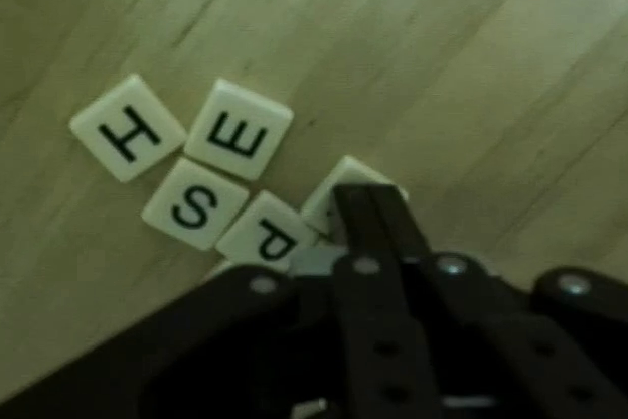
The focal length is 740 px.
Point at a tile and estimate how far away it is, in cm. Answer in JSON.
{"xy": [126, 126], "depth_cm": 15.9}
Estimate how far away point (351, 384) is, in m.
0.090
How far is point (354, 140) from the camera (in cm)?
16.9
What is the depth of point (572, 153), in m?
0.174
